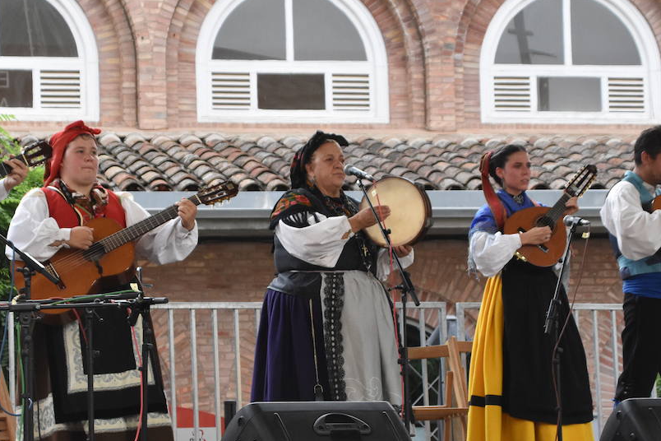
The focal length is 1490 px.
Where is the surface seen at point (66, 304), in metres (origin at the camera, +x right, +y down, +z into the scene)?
(-0.98, 0.31, 5.54)

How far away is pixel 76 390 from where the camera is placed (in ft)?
19.9

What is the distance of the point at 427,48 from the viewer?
50.1 ft

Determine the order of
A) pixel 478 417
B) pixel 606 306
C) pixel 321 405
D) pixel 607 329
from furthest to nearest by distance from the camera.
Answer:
pixel 607 329 > pixel 606 306 > pixel 478 417 > pixel 321 405

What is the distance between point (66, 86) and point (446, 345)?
750cm

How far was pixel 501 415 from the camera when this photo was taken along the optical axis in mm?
7053

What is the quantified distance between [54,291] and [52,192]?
0.45 meters

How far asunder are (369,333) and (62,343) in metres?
1.37

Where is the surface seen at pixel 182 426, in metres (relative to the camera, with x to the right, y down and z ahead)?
(-1.17, 1.62, 11.71)

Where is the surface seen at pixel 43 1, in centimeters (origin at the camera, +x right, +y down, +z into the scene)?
(-288, -220, 1496)

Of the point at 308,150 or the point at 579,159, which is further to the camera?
the point at 579,159

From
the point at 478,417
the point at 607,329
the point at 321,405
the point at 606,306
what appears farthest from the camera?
the point at 607,329

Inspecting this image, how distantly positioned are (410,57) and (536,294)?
8575 mm

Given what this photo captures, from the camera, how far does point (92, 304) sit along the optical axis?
216 inches

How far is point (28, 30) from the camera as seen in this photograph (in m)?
14.9

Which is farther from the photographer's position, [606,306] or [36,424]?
[606,306]

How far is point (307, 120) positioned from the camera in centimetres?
1530

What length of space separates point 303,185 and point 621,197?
1503 millimetres

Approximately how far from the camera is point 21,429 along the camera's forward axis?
6134mm

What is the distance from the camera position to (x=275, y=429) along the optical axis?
572 cm

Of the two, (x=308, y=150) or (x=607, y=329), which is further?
(x=607, y=329)

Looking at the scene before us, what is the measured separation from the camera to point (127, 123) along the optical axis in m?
14.8

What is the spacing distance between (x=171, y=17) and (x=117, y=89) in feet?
2.94
